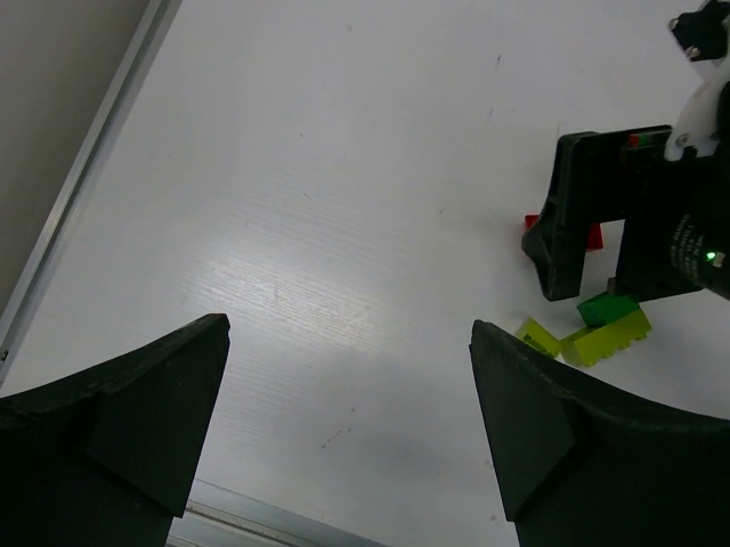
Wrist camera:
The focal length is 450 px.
what is distance of the surface at (478,137) to the camera
Give it in cm. Number only.
=> 40.2
depth of the surface at (543,220)
Give it in cm. Number only.
=> 29.8
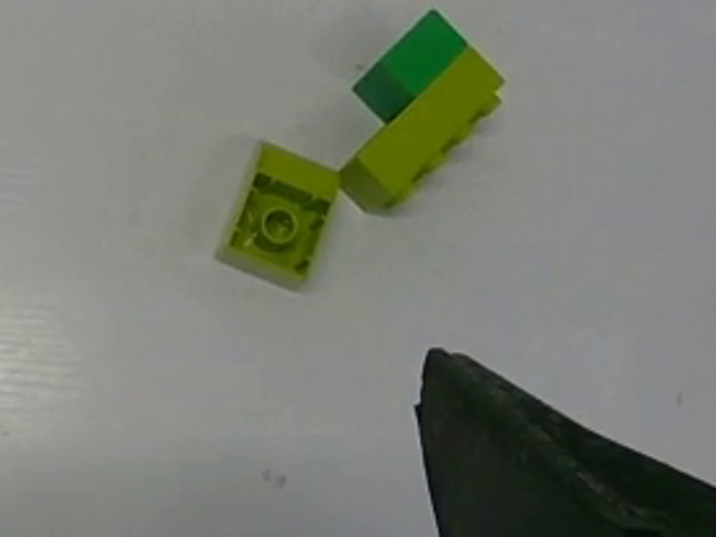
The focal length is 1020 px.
what is distance of the surface at (680,128) to the camera
Give it in cm. Number only.
=> 44.2
depth of the surface at (359,442)
Give it in cm. Number only.
=> 37.8
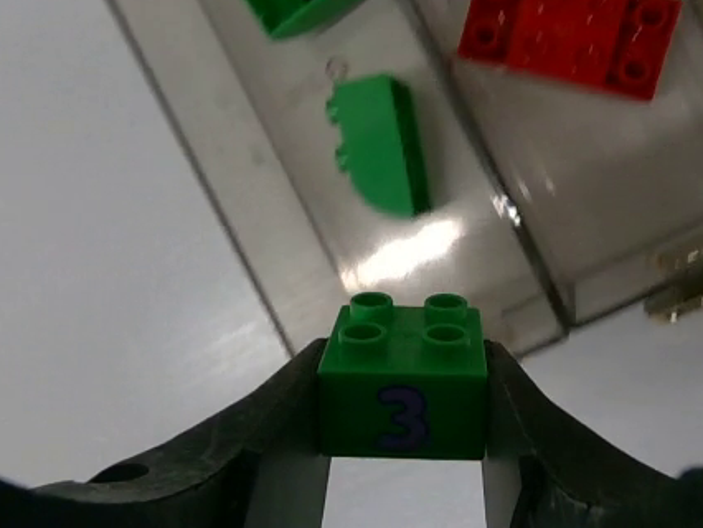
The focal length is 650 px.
what is distance of the surface at (170,284) to the camera
Give it in cm. Number only.
=> 27.7
depth of the surface at (147,136)
Give it in cm. Number only.
=> 27.2
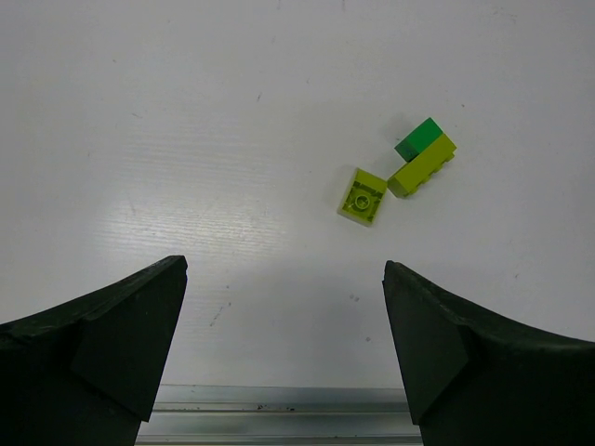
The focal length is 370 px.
what is distance of the surface at (320,71) to the camera
Give it in cm. Number only.
=> 36.0
depth of the surface at (292,190)
Give it in cm. Number only.
=> 34.7
